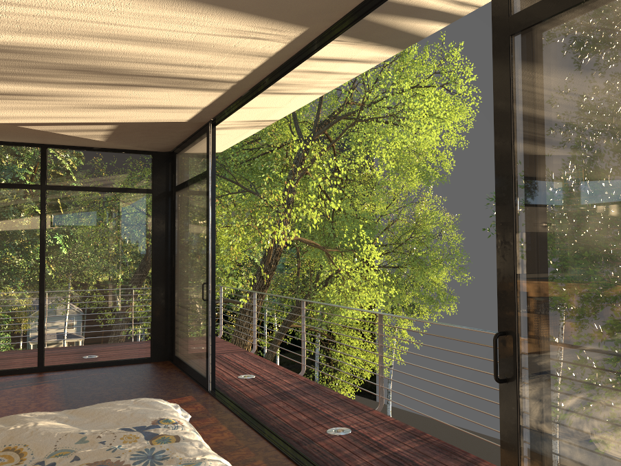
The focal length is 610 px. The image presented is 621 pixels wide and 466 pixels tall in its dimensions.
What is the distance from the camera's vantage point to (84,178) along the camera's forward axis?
7.14 metres

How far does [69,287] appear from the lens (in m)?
7.05

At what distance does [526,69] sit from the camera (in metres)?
1.90

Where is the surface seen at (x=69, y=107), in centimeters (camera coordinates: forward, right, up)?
(443, -168, 88)

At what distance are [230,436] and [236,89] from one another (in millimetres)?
2478

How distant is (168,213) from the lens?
24.5 ft

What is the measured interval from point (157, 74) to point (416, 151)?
1249 centimetres

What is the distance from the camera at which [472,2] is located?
3.19 m

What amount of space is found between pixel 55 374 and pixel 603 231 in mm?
6390

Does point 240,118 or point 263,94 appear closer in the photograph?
point 263,94

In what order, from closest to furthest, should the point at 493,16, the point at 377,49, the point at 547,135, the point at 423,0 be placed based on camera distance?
the point at 547,135 → the point at 493,16 → the point at 423,0 → the point at 377,49

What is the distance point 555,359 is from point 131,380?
533 centimetres

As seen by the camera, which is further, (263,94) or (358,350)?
(358,350)

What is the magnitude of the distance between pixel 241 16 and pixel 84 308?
5.06 meters

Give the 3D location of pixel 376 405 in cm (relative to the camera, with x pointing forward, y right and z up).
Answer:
(4816, 524, -1369)

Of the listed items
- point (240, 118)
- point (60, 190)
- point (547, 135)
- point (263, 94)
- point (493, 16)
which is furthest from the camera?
point (60, 190)

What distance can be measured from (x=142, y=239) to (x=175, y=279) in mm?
647

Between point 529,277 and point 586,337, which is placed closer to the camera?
point 586,337

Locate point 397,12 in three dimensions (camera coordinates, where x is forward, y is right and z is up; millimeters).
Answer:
(3174, 463, 1170)

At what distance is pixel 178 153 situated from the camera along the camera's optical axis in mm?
7108

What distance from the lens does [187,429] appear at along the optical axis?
2.47 metres

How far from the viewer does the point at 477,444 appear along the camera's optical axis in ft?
115

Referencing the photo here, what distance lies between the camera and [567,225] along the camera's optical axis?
68.3 inches
